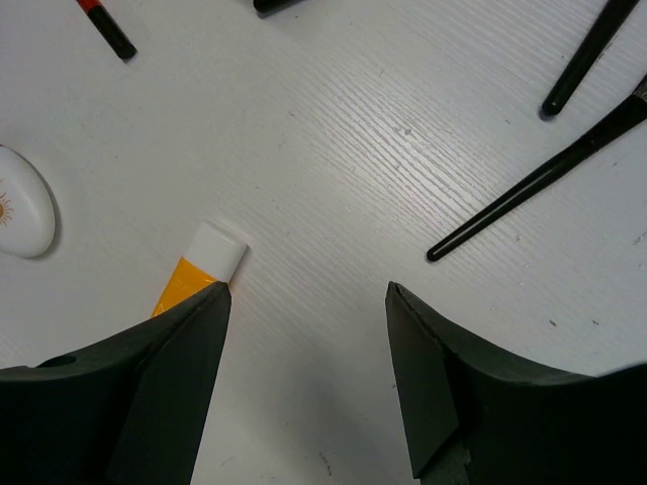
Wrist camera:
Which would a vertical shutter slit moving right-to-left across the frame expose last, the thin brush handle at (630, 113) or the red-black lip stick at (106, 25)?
the red-black lip stick
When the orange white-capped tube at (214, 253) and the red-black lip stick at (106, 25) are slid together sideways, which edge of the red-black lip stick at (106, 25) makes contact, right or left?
right
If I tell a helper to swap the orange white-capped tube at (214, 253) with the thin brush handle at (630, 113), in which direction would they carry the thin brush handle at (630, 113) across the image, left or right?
left
